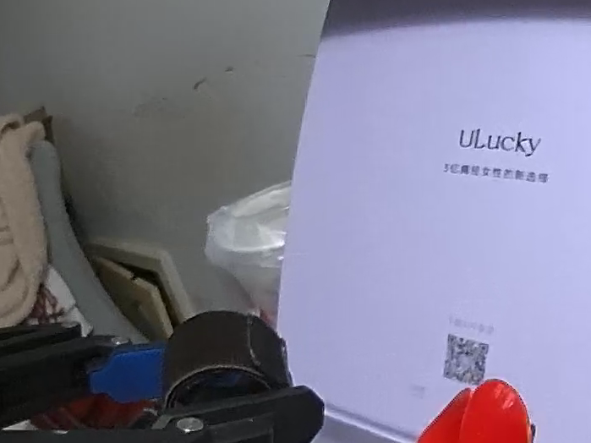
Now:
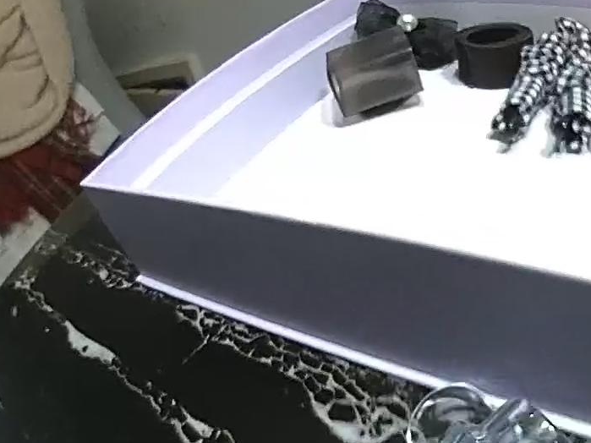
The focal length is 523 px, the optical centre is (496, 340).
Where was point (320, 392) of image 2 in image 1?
out of view
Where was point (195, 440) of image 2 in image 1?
out of view
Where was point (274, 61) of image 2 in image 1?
out of view
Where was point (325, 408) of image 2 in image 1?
out of view
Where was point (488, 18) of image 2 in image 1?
out of view
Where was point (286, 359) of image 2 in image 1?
out of view
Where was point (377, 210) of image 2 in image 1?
out of view
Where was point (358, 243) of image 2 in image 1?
out of view
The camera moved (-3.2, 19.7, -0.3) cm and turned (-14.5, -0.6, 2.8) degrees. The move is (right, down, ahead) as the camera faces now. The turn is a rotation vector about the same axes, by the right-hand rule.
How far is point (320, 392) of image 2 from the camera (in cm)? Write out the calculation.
Match in image 1: out of view, so can't triangulate
Depth ≈ 15.6 cm
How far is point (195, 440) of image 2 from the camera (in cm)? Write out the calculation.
Match in image 1: out of view, so can't triangulate
Depth ≈ 14.8 cm
